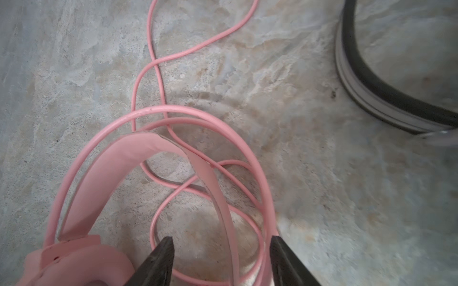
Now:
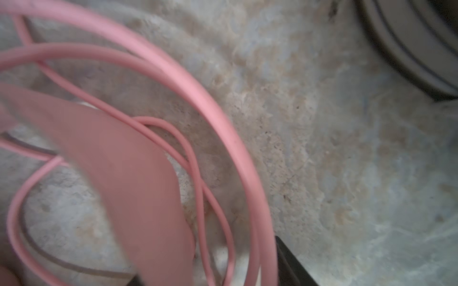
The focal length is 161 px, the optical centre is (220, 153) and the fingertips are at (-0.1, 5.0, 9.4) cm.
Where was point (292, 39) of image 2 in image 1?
[312, 111]
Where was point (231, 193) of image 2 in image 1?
[286, 204]
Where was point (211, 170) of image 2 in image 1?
[271, 189]
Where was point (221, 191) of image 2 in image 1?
[279, 203]
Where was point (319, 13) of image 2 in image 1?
[325, 97]
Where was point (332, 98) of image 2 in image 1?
[344, 140]
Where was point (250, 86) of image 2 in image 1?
[290, 138]
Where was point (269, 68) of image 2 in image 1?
[301, 127]
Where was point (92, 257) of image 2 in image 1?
[193, 254]
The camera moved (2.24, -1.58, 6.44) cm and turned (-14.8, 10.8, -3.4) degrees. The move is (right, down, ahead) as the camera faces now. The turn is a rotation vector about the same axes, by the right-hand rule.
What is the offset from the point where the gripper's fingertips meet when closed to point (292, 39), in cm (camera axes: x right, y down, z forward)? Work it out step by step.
Match in image 1: (312, 111)
Lens distortion: small
With the camera's turn undone = (312, 111) rotated by (14.8, -10.8, 3.4) degrees = (285, 73)
Disparity in y = 73 − 39 = 34 px
Pixels from centre = 73 − 153 = -80 px
Depth = (focal length × move down − pixels from centre × move ahead) ÷ disparity = (161 × (-1.58) − (-80) × 6.44) ÷ 34 = (-254.38 − (-515.2)) ÷ 34 = 260.82 ÷ 34 = 7.7 cm
Right of the camera ≈ 3.4 cm
Down from the camera ≈ -5.1 cm
From the fingertips = (right, down, depth) − fingertips = (3.4, -5.1, 7.7) − (-0.1, 5.0, 9.4) = (3.5, -10.1, -1.7) cm
Is that point where the fingertips would close? no
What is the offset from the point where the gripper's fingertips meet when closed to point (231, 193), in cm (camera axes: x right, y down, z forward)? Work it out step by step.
Match in image 1: (286, 204)
Lens distortion: small
With the camera's turn undone = (286, 204) rotated by (14.8, -10.8, 3.4) degrees = (249, 162)
Disparity in y = 162 − 193 = -31 px
Pixels from centre = 162 − 153 = 9 px
Depth = (focal length × move down − pixels from centre × move ahead) ÷ disparity = (161 × (-1.58) − 9 × 6.44) ÷ (-31) = (-254.38 − 57.96) ÷ (-31) = -312.34 ÷ (-31) = 10.1 cm
Right of the camera ≈ 0.7 cm
Down from the camera ≈ 2.3 cm
From the fingertips = (right, down, depth) − fingertips = (0.7, 2.3, 10.1) − (-0.1, 5.0, 9.4) = (0.8, -2.7, 0.7) cm
Is that point where the fingertips would close? no
